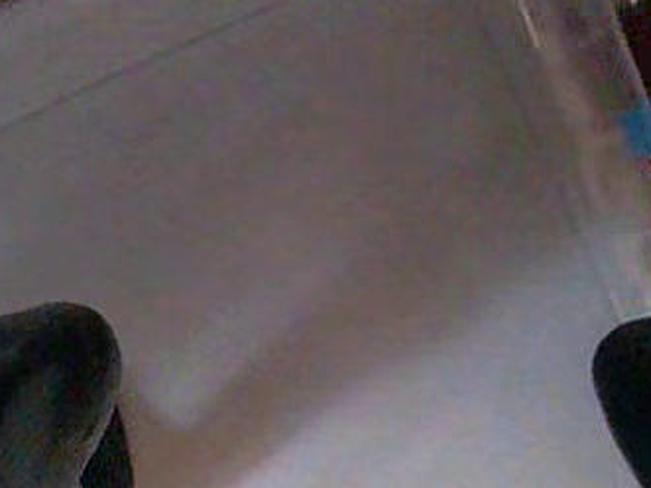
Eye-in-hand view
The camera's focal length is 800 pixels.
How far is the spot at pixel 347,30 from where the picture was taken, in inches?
The spot at pixel 347,30 sits about 24 in away.
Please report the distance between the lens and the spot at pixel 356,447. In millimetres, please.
Depth: 618 mm.
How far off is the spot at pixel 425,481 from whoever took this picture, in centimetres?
63 cm or so.
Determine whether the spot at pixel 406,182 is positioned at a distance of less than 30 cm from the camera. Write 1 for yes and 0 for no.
0
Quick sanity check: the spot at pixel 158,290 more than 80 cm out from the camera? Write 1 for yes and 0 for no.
0
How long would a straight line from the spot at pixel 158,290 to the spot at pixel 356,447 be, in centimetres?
I'd say 20 cm.
